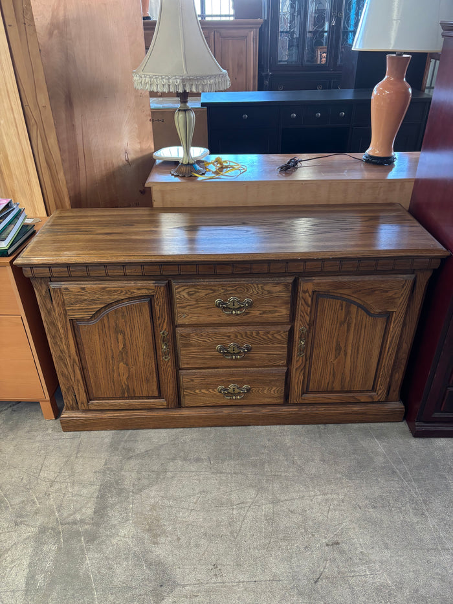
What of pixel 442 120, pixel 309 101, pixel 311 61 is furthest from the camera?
pixel 311 61

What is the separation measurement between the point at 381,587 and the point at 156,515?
2.32 feet

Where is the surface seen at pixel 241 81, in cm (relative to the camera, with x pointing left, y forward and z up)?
(-17, 514, 258)

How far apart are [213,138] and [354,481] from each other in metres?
2.83

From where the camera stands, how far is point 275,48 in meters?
5.13

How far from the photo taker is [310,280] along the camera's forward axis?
57.7 inches

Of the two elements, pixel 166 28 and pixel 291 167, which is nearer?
pixel 166 28

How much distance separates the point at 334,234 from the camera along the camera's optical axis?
1.52 meters

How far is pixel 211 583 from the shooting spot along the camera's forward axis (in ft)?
4.15

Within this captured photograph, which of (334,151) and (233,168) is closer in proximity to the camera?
(233,168)

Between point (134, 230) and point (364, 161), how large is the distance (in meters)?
1.06

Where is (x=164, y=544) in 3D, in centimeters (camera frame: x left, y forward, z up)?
(19, 136, -75)

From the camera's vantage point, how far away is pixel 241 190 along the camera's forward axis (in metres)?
1.74

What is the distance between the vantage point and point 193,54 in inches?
59.4

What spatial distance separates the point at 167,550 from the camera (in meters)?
1.35

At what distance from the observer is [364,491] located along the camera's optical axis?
1.51m

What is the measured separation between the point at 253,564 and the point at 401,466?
0.65 meters

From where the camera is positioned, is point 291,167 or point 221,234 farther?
point 291,167

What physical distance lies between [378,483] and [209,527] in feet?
2.00

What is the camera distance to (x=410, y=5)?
1483mm

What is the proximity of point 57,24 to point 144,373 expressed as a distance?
1.27 m

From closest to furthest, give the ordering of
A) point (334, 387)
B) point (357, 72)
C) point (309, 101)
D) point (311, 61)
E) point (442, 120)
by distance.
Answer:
point (442, 120) < point (334, 387) < point (309, 101) < point (357, 72) < point (311, 61)

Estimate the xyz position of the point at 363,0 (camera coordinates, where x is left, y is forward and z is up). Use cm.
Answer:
(-150, 482, 331)
